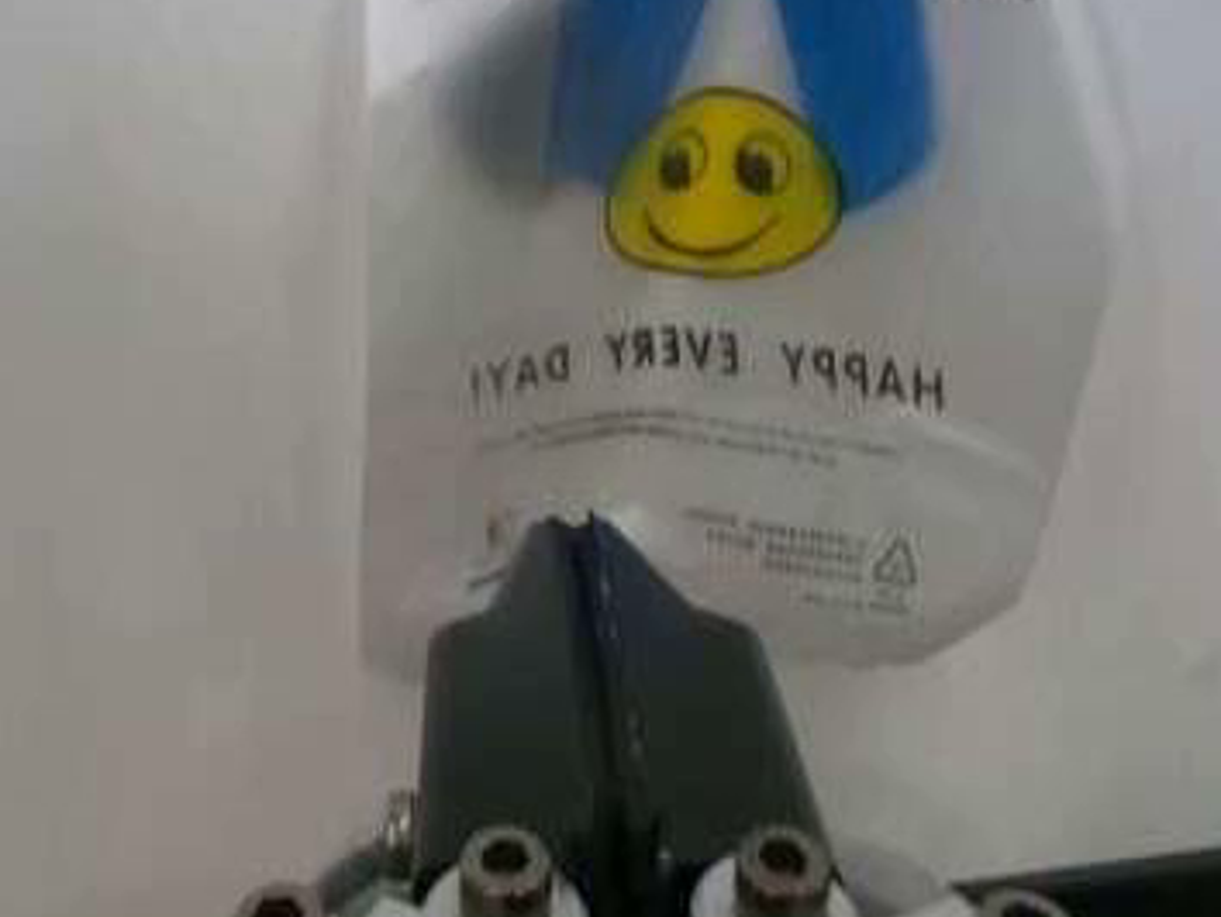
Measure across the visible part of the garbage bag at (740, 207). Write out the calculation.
Physical size ~ 29.1 cm
Endpoints: (368, 210), (1123, 205)
Apparent size = sqrt((1123 - 368)**2 + (210 - 205)**2) = 755 px
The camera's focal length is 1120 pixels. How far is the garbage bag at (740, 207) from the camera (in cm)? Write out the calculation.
Distance from the camera = focal length * physical size / apparent size = 1120 * 29.1 / 755 = 43.2 cm
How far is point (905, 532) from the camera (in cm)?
50.0
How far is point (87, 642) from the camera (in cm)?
51.0
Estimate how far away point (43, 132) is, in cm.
42.4
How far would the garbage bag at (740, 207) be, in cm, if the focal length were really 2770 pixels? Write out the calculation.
Distance from the camera = focal length * physical size / apparent size = 2770 * 29.1 / 755 = 106.8 cm
